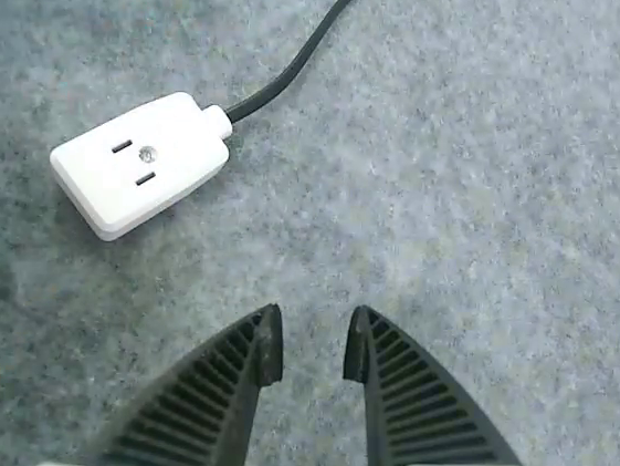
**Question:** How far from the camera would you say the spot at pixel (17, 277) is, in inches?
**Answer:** Estimated at 6.2 inches.

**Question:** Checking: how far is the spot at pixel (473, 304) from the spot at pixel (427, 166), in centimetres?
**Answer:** Roughly 6.5 centimetres.

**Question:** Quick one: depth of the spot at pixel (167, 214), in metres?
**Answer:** 0.177 metres, roughly.

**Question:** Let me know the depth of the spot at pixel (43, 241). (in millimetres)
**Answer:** Its depth is about 161 millimetres.

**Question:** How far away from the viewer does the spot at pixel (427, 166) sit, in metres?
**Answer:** Roughly 0.225 metres.

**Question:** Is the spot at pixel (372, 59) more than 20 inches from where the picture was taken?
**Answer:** No

